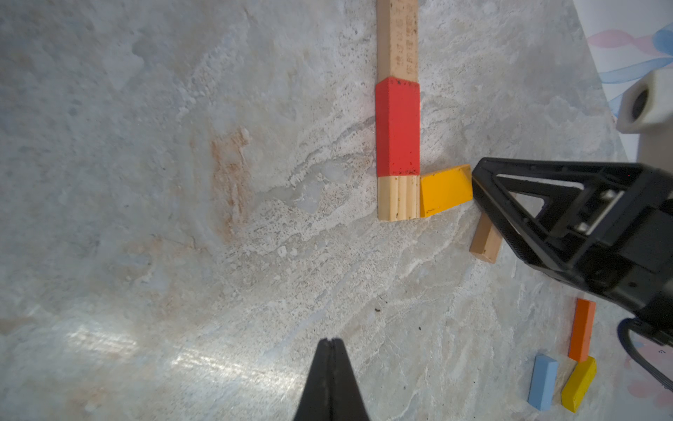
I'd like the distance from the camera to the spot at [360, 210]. 16.9cm.
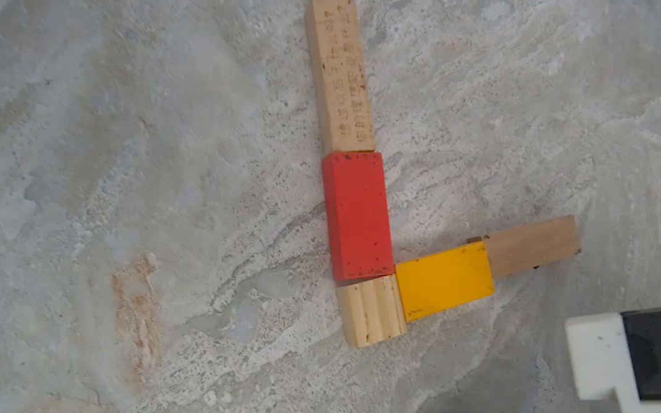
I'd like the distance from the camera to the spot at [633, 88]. 33.9cm.
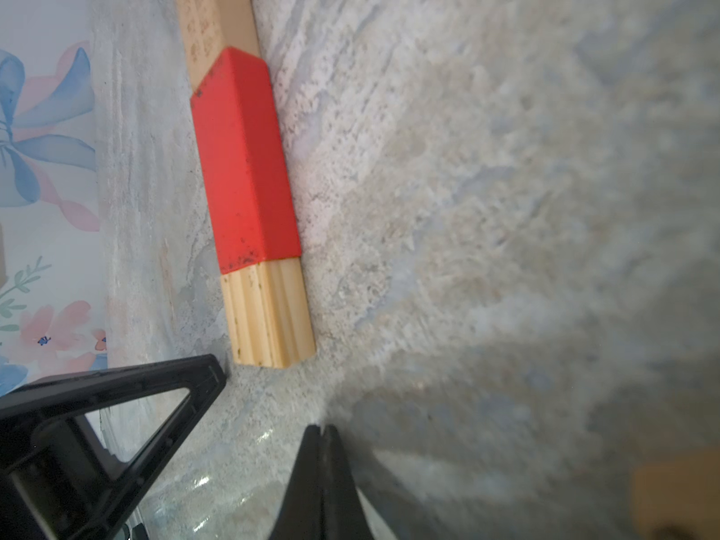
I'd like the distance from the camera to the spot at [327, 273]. 9.0cm.
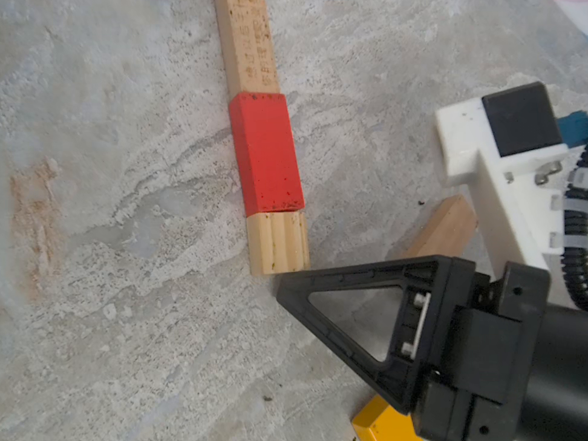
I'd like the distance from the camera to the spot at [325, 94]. 26.1cm.
